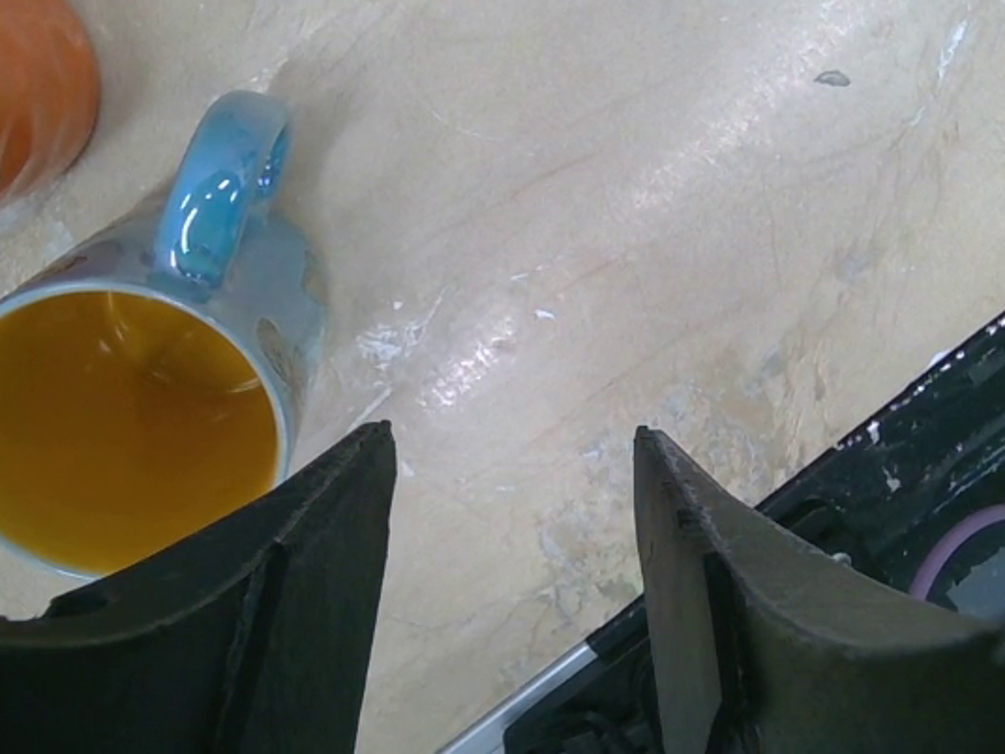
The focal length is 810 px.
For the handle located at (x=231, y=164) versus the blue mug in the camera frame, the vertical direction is up.
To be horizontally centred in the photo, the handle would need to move right.
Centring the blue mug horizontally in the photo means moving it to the right.
